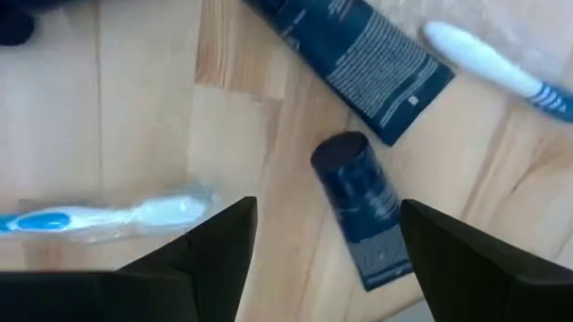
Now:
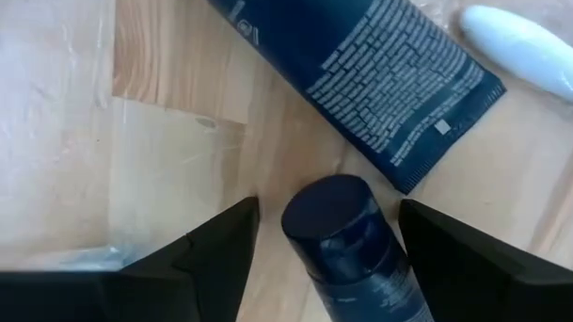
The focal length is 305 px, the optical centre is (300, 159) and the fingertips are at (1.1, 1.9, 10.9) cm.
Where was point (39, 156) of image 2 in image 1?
[143, 126]
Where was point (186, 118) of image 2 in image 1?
[242, 97]
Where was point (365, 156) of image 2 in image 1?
[363, 120]
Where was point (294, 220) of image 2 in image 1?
[319, 159]
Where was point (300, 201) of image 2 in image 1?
[323, 148]
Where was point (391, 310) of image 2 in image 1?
[380, 219]
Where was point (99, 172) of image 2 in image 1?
[181, 135]
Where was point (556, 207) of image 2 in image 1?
[493, 154]
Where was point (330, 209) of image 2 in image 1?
[340, 151]
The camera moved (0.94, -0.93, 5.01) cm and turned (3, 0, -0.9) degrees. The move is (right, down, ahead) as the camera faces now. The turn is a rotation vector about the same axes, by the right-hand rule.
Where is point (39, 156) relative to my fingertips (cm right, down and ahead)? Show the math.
In image 1: (143, 126)
Lens distortion: small
Corrected for the turn = (143, 126) rotated by (-3, 0, 0.9) degrees = (144, 140)
Parallax in x = 144 - 39 = 105 px
Pixels from centre = 144 - 300 = -156 px
Depth = (focal length * move right - pixels from centre * move ahead) / parallax = (305 * 0.94 - (-156) * 5.01) / 105 = (286.7 - (-781.56)) / 105 = 1068.26 / 105 = 10.2 cm
Right of the camera: about -8.9 cm
Down from the camera: about -0.1 cm
Offset = (right, down, depth) - fingertips = (-8.9, -0.1, 10.2) - (1.1, 1.9, 10.9) = (-10.0, -2.0, -0.7) cm
Between the fingers? no
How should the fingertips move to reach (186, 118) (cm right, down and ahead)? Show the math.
In image 1: (242, 97)
Lens distortion: small
Corrected for the turn = (242, 97) rotated by (-3, 0, 0.9) degrees = (243, 113)
Parallax in x = 243 - 186 = 57 px
Pixels from centre = 243 - 300 = -57 px
Depth = (focal length * move right - pixels from centre * move ahead) / parallax = (305 * 0.94 - (-57) * 5.01) / 57 = (286.7 - (-285.57)) / 57 = 572.27 / 57 = 10.0 cm
Right of the camera = (x - centre x) * depth / focal length = (186 - 300) * 10.0 / 305 = -3.7 cm
Down from the camera = (y - centre y) * depth / focal length = (118 - 159) * 10.0 / 305 = -1.3 cm
Offset = (right, down, depth) - fingertips = (-3.7, -1.3, 10.0) - (1.1, 1.9, 10.9) = (-4.8, -3.2, -0.9) cm
Between the fingers? no
